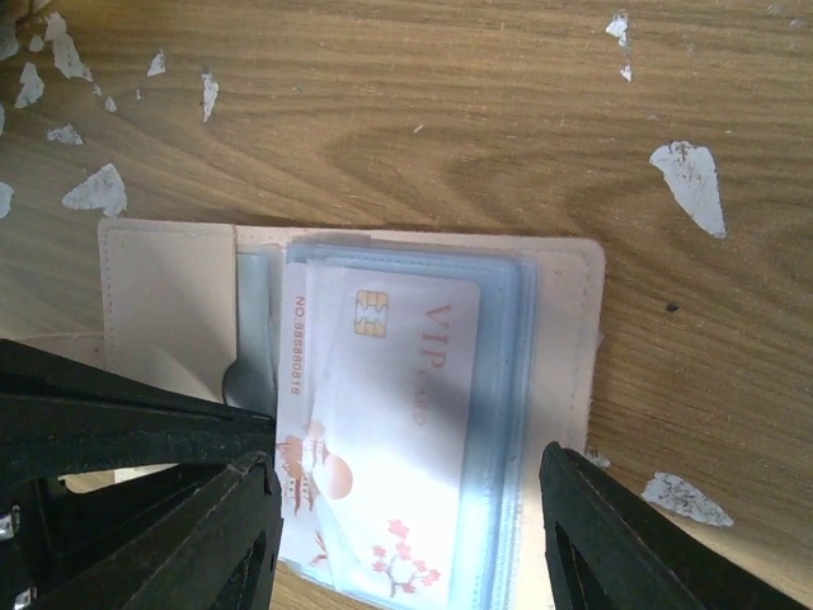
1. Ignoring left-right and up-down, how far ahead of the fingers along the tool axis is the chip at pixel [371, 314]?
About 0.040 m.
